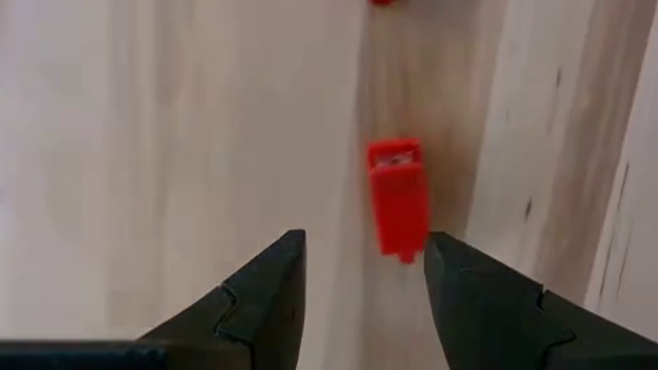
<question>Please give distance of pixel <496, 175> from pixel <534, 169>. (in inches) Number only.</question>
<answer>0.5</answer>
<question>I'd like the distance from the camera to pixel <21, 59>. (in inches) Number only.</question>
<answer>6.2</answer>
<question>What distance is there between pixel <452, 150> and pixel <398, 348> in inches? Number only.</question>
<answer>2.9</answer>
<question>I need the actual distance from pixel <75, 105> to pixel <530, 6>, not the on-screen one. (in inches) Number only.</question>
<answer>6.2</answer>
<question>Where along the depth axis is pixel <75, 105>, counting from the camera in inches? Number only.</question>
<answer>6.3</answer>
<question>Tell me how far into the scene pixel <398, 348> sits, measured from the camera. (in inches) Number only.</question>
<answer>6.4</answer>
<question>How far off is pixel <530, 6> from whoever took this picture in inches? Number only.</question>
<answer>5.4</answer>
